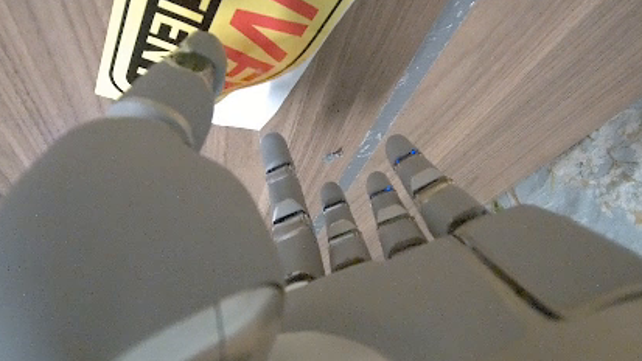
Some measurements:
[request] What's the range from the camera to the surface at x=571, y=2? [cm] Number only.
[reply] 22.3
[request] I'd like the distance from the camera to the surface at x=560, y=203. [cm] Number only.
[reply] 41.0
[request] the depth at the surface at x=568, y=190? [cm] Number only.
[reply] 40.1
